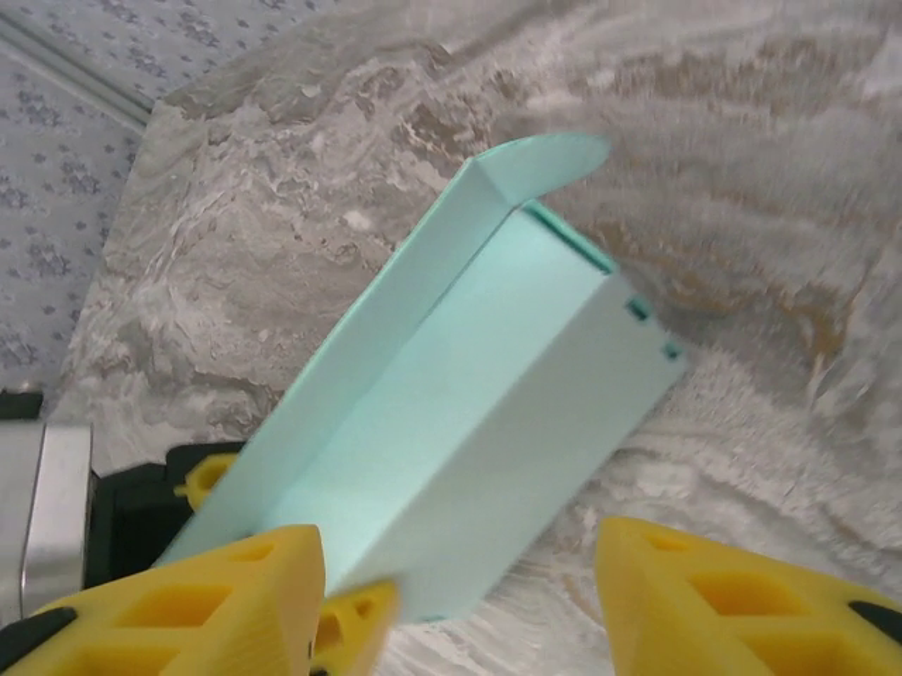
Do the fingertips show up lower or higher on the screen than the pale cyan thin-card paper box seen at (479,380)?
lower
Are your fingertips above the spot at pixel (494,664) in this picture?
yes
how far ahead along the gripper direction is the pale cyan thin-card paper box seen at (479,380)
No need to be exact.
~7 centimeters
